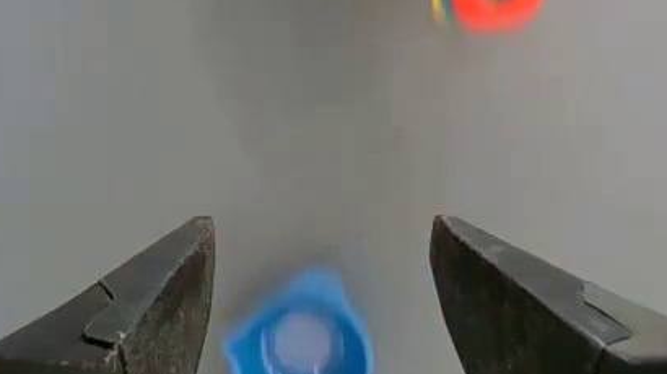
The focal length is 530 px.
The depth at the spot at pixel <18, 249> is 23.3 centimeters.
The z-distance from the camera to the spot at pixel <506, 200> is 24.1 centimeters.
From where the picture was taken, the spot at pixel <275, 249> is about 23.8 centimeters away.
The distance from the camera to the spot at pixel <10, 106> comes out to 23.2 centimeters.
The depth of the spot at pixel <326, 218> is 23.8 centimeters.
